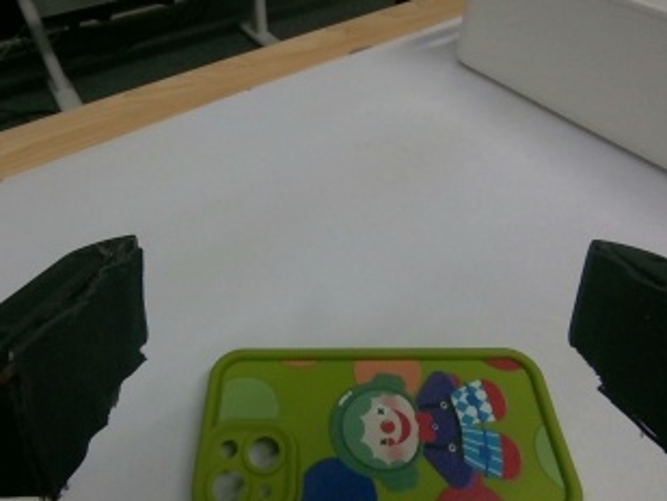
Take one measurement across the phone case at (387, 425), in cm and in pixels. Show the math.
Actual size ≈ 14.9 cm
Opposite edges: (203, 425), (557, 425)
Size in pixels = 557 - 203 = 354 px
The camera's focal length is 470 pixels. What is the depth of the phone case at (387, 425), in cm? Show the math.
Depth = focal length × actual size / size in pixels = 470 × 14.9 / 354 = 19.8 cm
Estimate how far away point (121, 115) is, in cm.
40.4
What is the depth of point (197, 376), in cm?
22.3
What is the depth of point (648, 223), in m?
0.292
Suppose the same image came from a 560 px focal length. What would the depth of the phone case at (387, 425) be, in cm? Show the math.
Depth = focal length × actual size / size in pixels = 560 × 14.9 / 354 = 23.6 cm
